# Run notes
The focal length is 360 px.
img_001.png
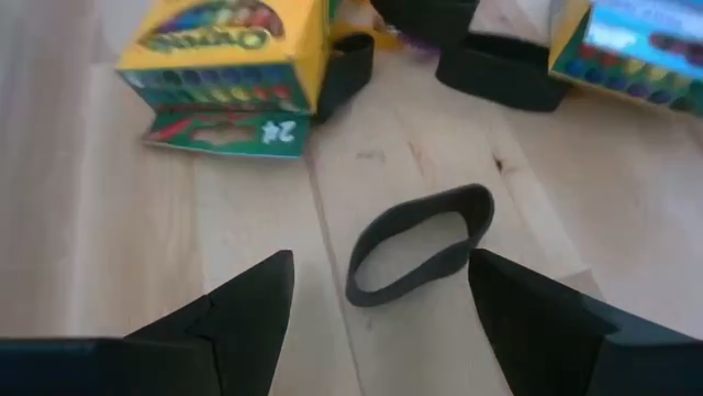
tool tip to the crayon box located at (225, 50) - 90 millimetres.
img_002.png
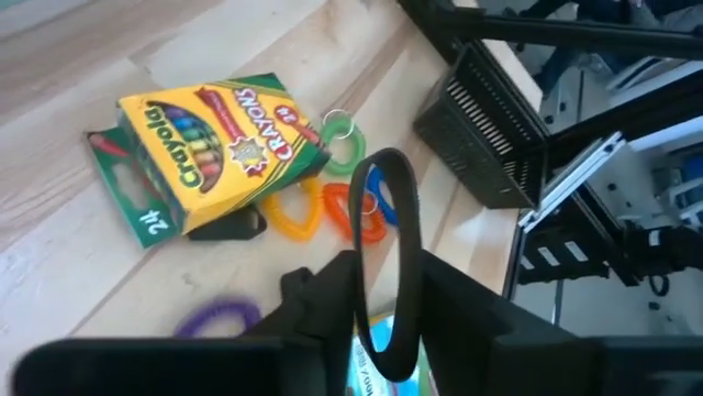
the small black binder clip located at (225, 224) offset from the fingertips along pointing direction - 90 millimetres.
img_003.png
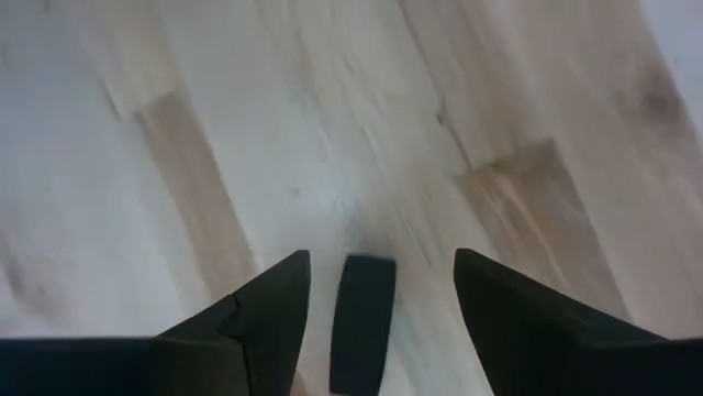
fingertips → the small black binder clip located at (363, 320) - 41 millimetres.
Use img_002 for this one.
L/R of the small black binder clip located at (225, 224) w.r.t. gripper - Left.
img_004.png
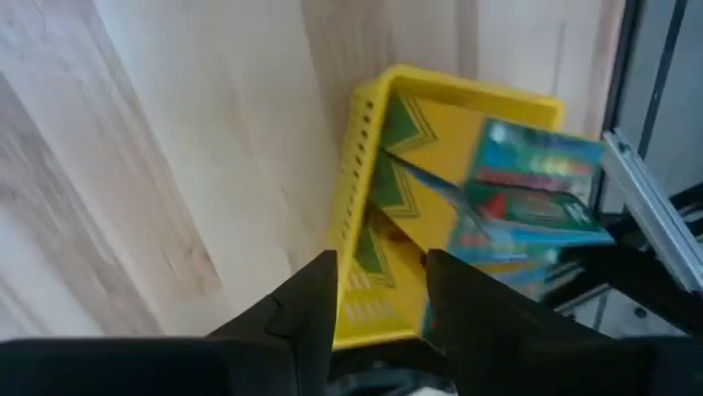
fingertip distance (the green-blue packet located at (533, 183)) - 74 millimetres.
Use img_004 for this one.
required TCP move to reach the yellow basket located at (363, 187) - 6 millimetres to the left; 5 millimetres up; 60 millimetres forward.
